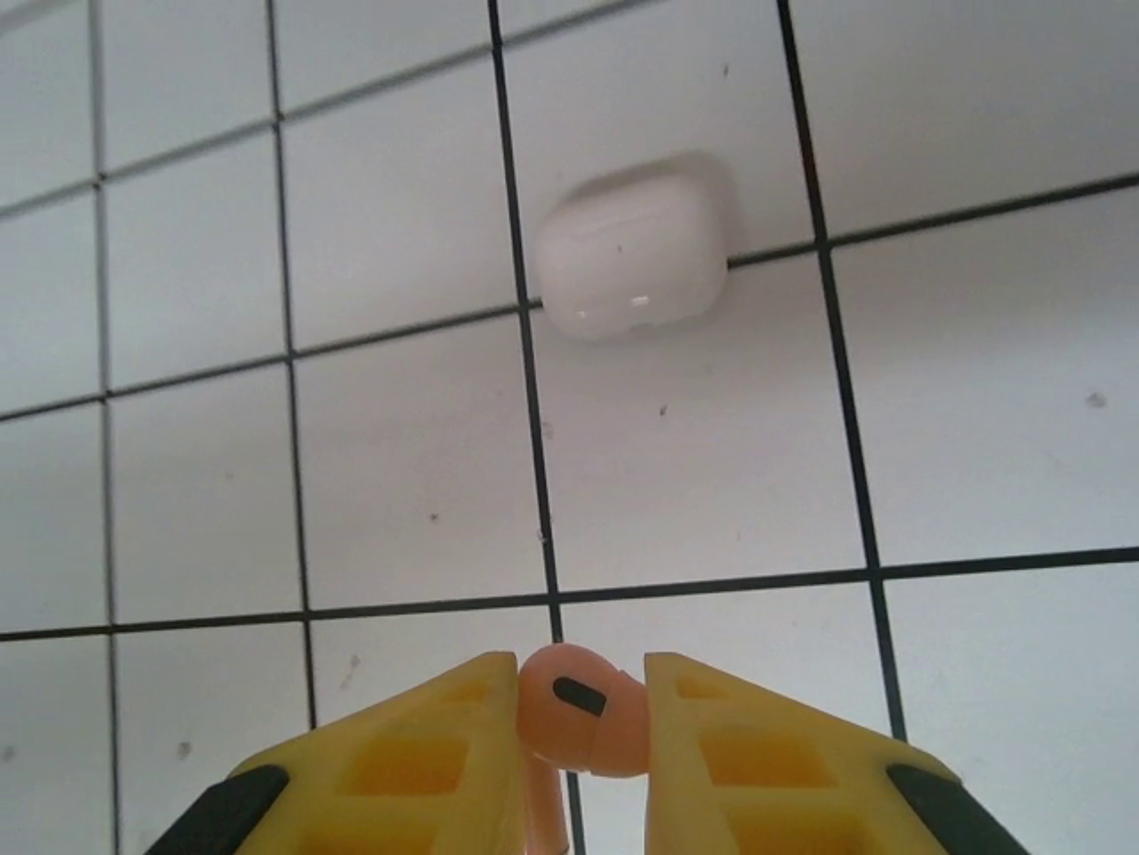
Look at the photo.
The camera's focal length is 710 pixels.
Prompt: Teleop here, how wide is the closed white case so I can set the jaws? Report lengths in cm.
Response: 6.1 cm

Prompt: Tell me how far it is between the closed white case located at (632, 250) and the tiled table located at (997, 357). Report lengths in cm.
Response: 10.9 cm

